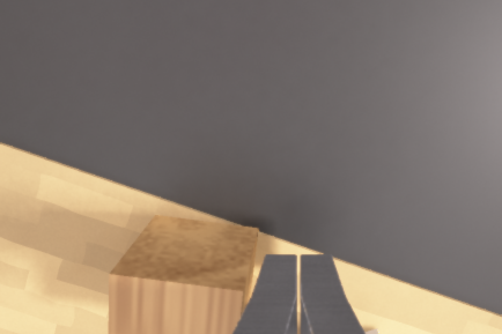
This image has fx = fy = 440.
What's the range from the camera to the block at (181,289)?
10cm.
How much should the hand move in the plane perpendicular to the gripper's axis to point right at pixel (420,333)?
Right: 4cm, then down: 3cm.
How far is pixel (94,99) beyond where the jaws currently end, along the gripper axis?
2cm.
Verify: TCP axis passes within 3cm of pixel (339,250).
Yes.
The block at (181,289): left or right of the hand?
Left.
Are you pointing at pixel (94,99) closely enough that the miss is under 3cm?
No.
